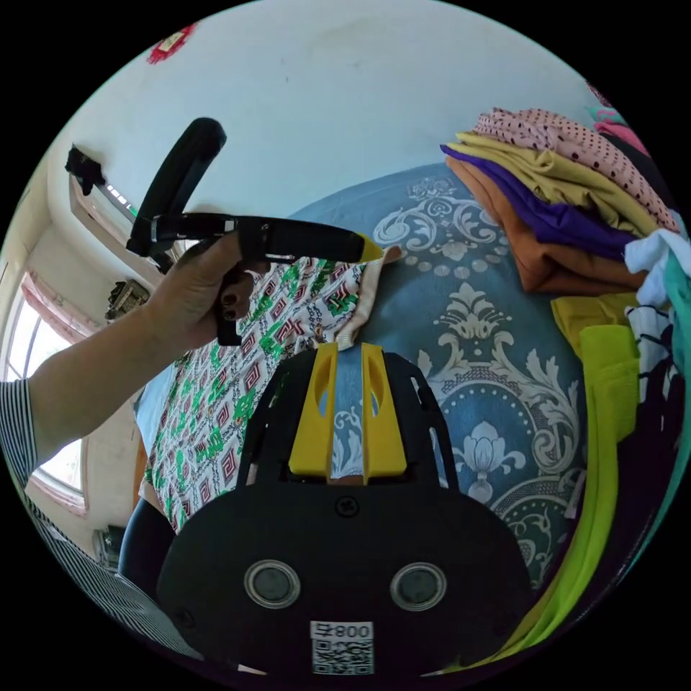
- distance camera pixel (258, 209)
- About 33.1 inches
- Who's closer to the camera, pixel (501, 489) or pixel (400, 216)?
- Pixel (501, 489)
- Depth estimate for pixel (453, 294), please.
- About 10.0 inches
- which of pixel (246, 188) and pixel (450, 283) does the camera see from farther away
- Pixel (246, 188)
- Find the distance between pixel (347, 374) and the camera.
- About 11.0 inches
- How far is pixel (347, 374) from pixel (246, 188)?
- About 42.3 inches
